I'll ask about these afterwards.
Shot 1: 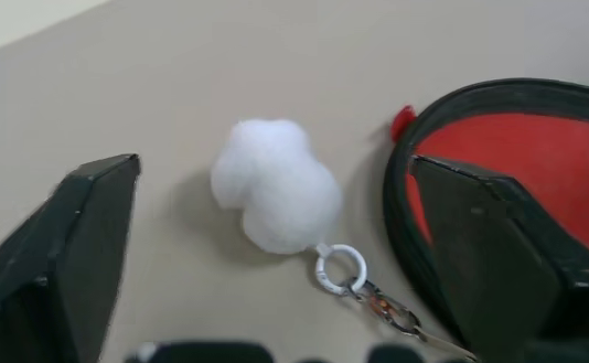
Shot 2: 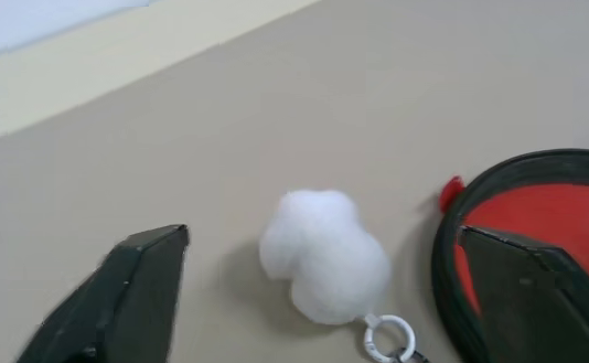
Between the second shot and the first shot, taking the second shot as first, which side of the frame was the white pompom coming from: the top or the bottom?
The bottom.

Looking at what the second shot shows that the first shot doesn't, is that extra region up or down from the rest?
Up.

